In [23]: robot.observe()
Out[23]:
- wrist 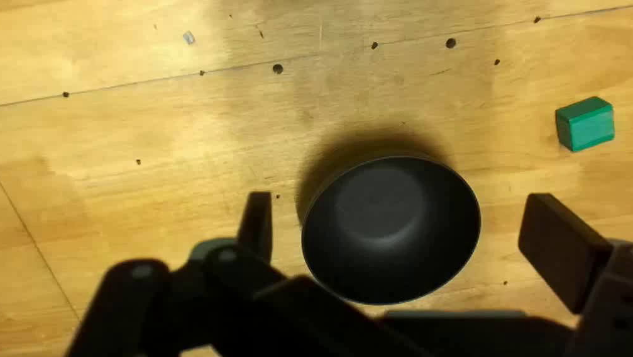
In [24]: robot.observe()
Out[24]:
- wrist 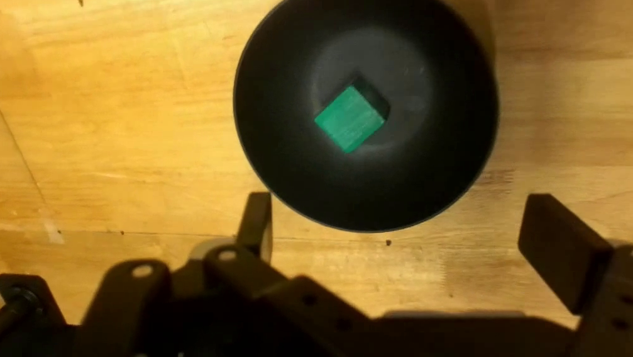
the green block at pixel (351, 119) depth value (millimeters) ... 344
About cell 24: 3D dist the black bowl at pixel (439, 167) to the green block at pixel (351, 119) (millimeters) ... 74
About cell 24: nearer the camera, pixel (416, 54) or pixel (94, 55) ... pixel (416, 54)
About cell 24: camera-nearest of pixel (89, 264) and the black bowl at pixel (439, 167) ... black bowl at pixel (439, 167)
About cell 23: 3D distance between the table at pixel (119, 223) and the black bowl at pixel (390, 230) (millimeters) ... 287
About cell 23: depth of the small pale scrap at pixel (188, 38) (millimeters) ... 407
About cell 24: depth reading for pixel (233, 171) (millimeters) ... 422
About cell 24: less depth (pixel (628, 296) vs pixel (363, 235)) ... pixel (628, 296)
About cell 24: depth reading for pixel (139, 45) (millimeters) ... 392
